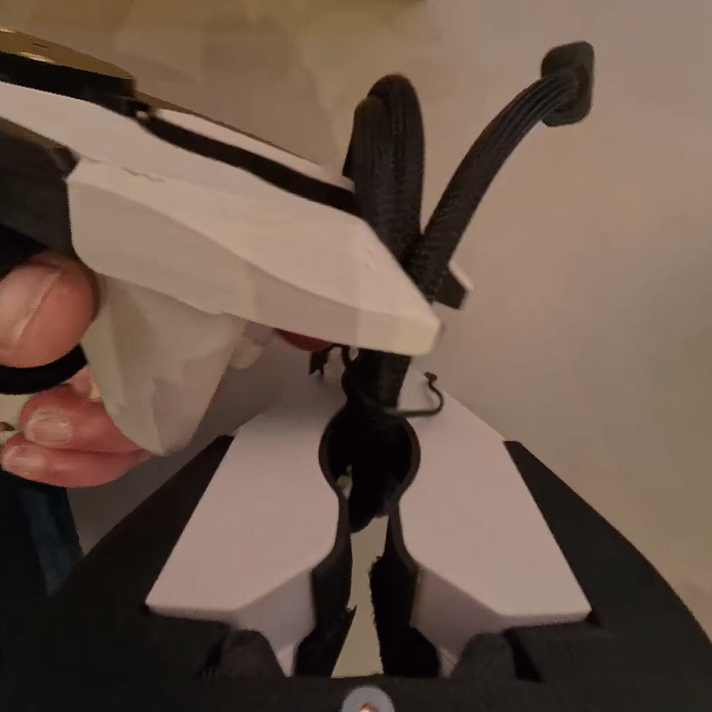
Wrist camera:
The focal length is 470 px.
Give the depth of pixel (655,310) relative to the camera.
Answer: 280 millimeters.
Estimate how far pixel (655,310) lies from pixel (226,206) in the physical scene.
Answer: 288 millimeters.
Please tell me the depth of pixel (439,195) as seen from the camera.
Answer: 287 millimeters.
Report the depth value at pixel (490,539).
Answer: 72 millimeters.
What's the camera's distance to pixel (226,206)?
Answer: 70 millimeters.
Depth of pixel (360,366) from the viewer?
Answer: 100 millimeters.
